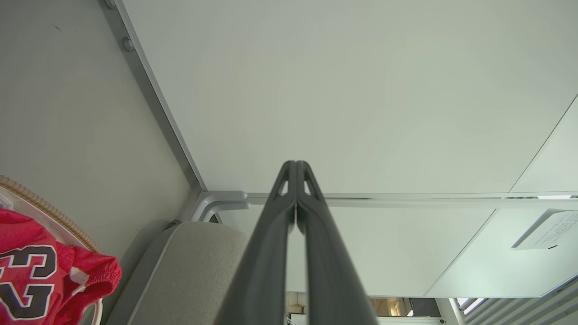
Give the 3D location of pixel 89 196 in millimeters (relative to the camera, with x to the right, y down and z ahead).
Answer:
(-480, 60, 508)

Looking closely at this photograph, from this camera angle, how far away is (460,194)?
81.2 centimetres

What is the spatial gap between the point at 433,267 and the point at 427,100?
0.932 m

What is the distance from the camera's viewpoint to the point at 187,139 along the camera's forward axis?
73.1cm

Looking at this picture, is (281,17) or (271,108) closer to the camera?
(281,17)

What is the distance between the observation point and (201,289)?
21.54 inches

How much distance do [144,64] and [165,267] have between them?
0.568 metres

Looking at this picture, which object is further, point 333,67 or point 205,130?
point 205,130

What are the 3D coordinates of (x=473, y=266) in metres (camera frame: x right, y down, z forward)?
(0.919, 0.479, 1.052)

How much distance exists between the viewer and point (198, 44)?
55.3 centimetres

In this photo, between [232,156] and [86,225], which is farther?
[232,156]

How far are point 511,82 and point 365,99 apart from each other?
1.288 feet

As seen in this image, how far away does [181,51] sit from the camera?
56.6 cm

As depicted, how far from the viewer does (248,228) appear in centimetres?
99.4

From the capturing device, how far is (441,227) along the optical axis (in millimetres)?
923

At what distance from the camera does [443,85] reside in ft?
1.897

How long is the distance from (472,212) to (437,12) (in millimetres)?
762

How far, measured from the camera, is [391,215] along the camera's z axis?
896 millimetres

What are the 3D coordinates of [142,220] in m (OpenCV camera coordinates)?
(-0.454, 0.153, 0.666)

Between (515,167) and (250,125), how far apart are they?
2.999 feet

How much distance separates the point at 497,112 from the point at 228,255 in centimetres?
88.7
